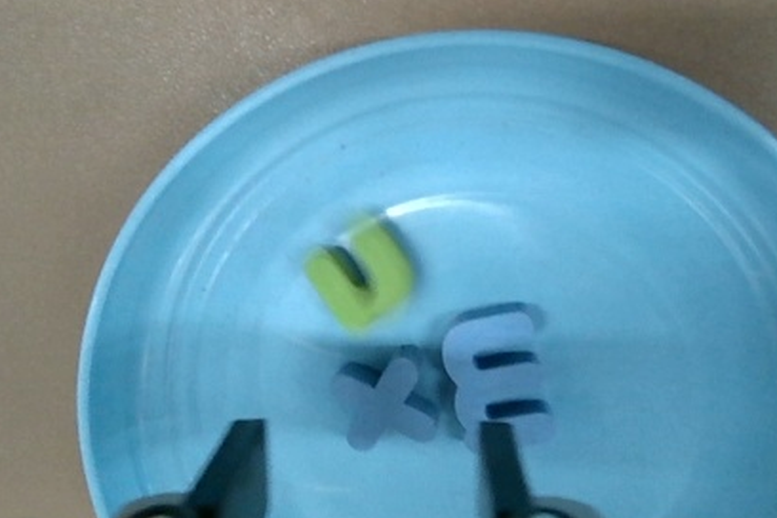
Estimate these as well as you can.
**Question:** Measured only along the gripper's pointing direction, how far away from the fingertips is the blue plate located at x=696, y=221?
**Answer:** 0.6in

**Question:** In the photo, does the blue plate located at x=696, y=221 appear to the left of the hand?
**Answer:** No

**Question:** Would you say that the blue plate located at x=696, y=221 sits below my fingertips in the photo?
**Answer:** No

